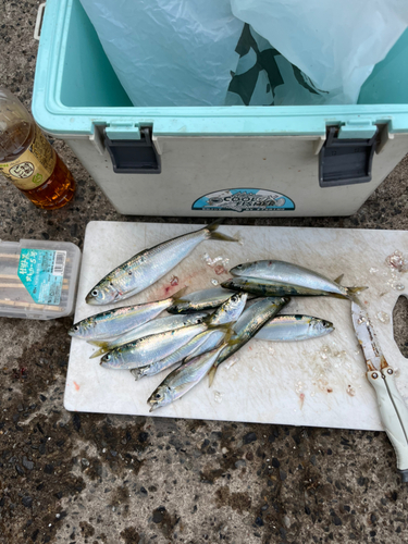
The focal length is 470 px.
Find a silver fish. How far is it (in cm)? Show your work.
Position in the image: (149, 267)
Endpoints: (86, 301), (218, 225)
Size in pixels = sqrt((218 - 86)^2 + (301 - 225)^2) = 152 px
True size ≈ 19.9 cm
Distance = focal length * true size / size in pixels = 470 * 19.9 / 152 = 61.5 cm
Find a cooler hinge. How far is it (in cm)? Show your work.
Position in the image: (132, 149)
Endpoints: (104, 128), (160, 172)
Size in pixels = sqrt((160 - 104)^2 + (172 - 128)^2) = 71 px
True size ≈ 7.0 cm
Distance = focal length * true size / size in pixels = 470 * 7.0 / 71 = 46.3 cm
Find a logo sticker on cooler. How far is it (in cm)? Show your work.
Position in the image: (244, 200)
Endpoints: (194, 202), (293, 201)
Size in pixels = sqrt((293 - 194)^2 + (202 - 201)^2) = 99 px
True size ≈ 12.5 cm
Distance = focal length * true size / size in pixels = 470 * 12.5 / 99 = 59.3 cm
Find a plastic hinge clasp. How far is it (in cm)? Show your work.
Position in the image: (345, 159)
Endpoints: (319, 177), (375, 139)
Size in pixels = sqrt((375 - 319)^2 + (177 - 139)^2) = 68 px
True size ≈ 6.9 cm
Distance = focal length * true size / size in pixels = 470 * 6.9 / 68 = 47.7 cm
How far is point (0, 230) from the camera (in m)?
0.71
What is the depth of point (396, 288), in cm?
62.3
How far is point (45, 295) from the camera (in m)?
0.63
